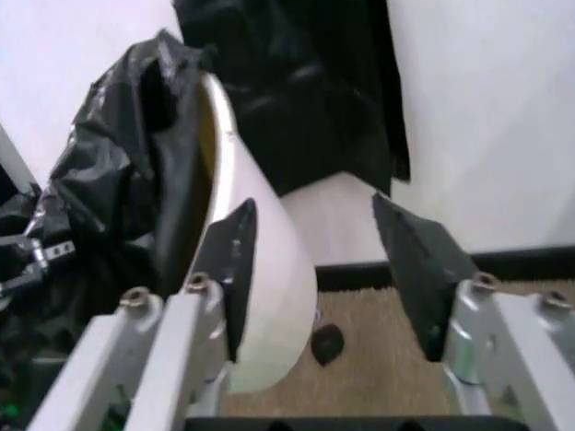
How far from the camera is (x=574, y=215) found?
458mm

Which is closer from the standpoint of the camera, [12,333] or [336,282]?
[12,333]

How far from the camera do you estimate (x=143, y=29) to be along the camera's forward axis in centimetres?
51.1

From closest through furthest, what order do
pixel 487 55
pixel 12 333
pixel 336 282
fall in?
pixel 12 333, pixel 487 55, pixel 336 282

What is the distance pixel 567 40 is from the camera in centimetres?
37.1

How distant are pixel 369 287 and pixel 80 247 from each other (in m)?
0.505

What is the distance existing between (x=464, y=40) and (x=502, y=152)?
14.3 centimetres

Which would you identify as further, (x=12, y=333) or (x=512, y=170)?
(x=512, y=170)

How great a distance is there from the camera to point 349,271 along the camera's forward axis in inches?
24.32

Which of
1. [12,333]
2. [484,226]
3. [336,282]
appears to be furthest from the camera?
[336,282]

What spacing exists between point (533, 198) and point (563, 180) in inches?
1.52

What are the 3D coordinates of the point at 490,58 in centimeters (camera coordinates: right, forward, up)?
(27.3, 40.0, 15.8)

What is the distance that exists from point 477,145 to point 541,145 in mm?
81

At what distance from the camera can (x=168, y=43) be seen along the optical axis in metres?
0.258

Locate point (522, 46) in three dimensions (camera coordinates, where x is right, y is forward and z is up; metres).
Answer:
(0.304, 0.385, 0.164)

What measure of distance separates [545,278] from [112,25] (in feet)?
2.700

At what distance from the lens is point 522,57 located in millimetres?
390

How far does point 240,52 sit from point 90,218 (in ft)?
0.827

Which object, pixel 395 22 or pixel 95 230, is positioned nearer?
pixel 95 230

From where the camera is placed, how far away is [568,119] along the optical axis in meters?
0.406

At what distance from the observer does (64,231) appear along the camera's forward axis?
30.6cm

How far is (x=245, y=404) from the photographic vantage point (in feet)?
1.774

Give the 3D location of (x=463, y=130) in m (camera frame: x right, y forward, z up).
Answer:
(0.264, 0.447, 0.096)
